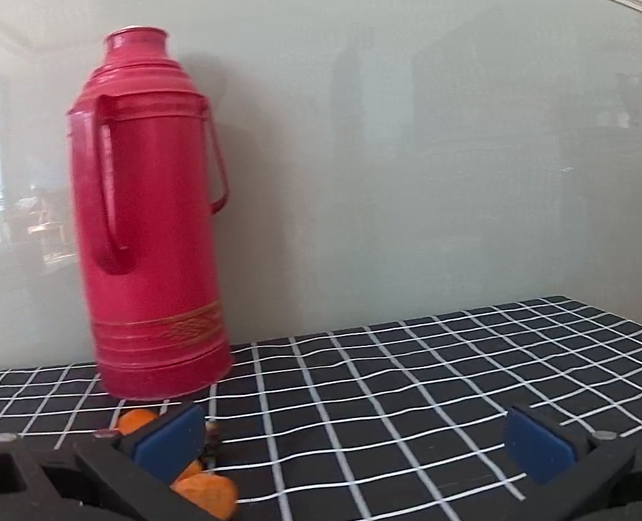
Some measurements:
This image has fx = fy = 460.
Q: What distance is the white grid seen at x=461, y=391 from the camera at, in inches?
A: 14.7in
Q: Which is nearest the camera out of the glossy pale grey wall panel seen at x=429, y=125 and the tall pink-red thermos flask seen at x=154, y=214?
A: the tall pink-red thermos flask
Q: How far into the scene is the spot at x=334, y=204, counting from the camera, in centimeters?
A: 55.9cm
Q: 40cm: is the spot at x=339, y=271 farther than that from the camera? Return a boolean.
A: true
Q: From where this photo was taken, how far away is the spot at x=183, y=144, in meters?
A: 0.393m
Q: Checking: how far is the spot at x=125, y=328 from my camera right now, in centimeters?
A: 39.0cm
